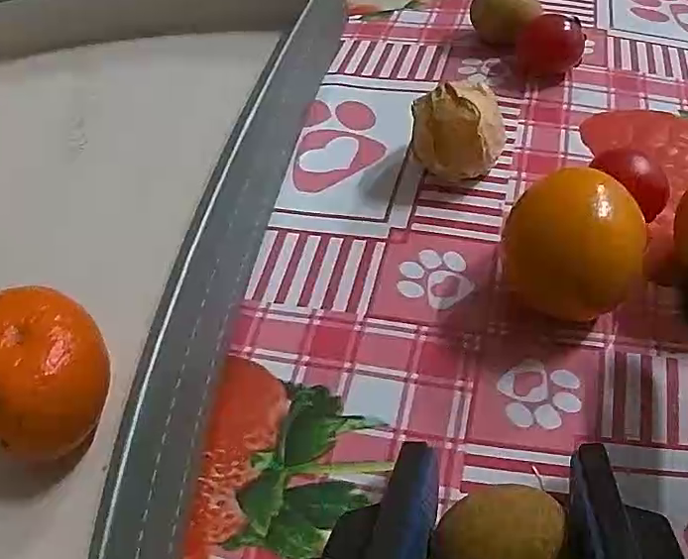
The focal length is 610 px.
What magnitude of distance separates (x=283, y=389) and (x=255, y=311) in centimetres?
2.5

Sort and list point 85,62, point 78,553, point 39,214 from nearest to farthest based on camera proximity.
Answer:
point 78,553 < point 39,214 < point 85,62

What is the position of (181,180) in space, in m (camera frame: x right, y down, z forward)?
(-0.052, -0.031, 0.189)

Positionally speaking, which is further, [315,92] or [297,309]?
[315,92]

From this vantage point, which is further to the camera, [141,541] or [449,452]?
[449,452]

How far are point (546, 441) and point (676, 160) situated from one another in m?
0.11

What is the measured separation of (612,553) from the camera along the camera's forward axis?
0.08 meters

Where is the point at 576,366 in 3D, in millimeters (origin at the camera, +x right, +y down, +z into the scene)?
(54, 21, 136)

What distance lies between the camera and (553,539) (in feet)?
0.31

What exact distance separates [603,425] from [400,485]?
0.05 m

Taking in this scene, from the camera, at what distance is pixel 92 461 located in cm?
13.8

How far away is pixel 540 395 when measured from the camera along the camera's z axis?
134 mm

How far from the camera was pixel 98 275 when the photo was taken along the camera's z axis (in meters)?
0.17

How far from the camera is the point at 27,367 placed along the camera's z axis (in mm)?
119

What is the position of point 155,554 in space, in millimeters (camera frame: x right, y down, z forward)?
(-40, 52, 109)

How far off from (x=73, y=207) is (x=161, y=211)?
3.7cm

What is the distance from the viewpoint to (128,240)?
178 millimetres

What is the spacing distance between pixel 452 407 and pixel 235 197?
72 millimetres

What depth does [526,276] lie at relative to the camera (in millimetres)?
133

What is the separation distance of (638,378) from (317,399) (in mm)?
77

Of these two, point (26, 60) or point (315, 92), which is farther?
point (26, 60)

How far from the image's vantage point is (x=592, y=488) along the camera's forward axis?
0.10 m

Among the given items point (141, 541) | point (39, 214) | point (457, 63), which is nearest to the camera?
point (141, 541)
